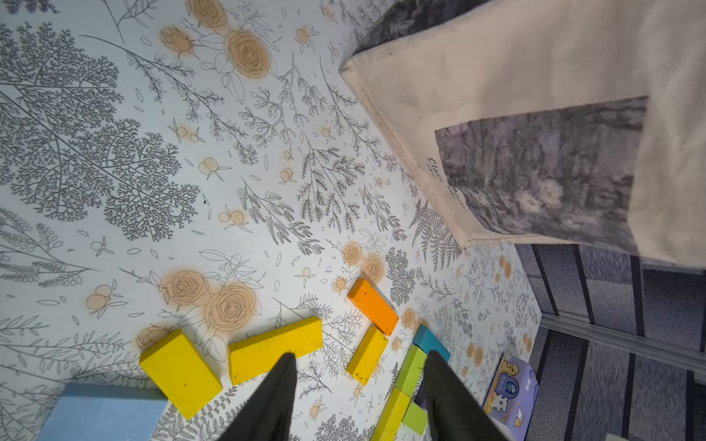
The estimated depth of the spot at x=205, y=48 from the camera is 21.6 cm.
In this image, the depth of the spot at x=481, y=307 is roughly 52.3 cm.
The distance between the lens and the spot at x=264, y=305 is 25.2 cm.
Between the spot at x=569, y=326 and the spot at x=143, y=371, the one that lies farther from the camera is the spot at x=569, y=326.
